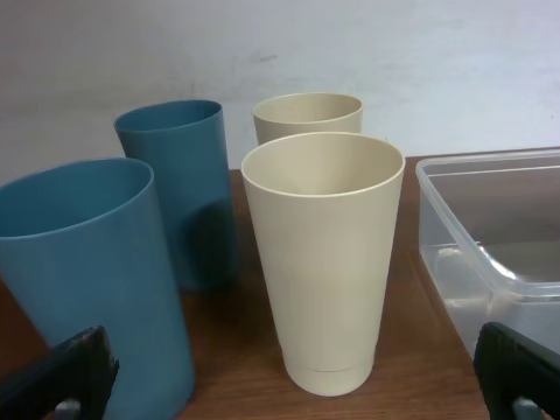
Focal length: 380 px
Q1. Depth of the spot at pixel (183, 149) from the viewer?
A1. Roughly 296 mm.

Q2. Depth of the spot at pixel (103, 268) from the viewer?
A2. Roughly 184 mm.

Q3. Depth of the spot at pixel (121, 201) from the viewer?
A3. Roughly 245 mm.

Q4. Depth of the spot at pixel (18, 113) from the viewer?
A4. Roughly 598 mm.

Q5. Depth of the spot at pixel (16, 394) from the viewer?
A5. Roughly 66 mm.

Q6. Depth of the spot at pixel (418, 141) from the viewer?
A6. Roughly 608 mm.

